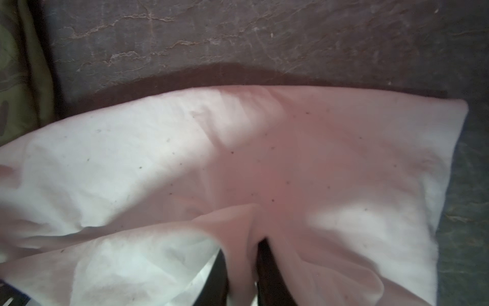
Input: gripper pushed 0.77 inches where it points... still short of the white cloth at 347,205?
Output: yes
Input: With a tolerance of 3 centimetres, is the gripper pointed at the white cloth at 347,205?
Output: no
